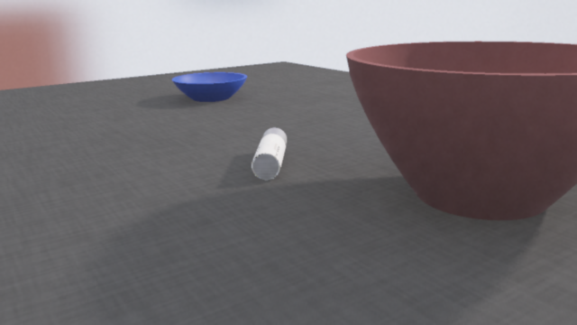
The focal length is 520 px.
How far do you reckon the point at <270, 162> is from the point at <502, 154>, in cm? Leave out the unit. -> 14.6
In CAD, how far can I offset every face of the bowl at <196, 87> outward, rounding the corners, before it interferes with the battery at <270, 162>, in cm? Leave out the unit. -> 18.7
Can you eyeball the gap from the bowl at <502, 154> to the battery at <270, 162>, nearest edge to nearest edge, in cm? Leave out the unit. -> 6.4
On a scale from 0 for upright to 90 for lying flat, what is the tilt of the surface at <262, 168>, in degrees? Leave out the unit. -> 0
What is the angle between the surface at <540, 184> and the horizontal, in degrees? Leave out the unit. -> 58
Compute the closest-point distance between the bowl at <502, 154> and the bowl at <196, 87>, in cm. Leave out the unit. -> 25.9
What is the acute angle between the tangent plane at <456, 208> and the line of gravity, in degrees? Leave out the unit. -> 36
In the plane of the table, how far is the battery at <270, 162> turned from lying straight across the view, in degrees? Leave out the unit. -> 86
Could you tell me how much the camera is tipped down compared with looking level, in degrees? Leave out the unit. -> 18
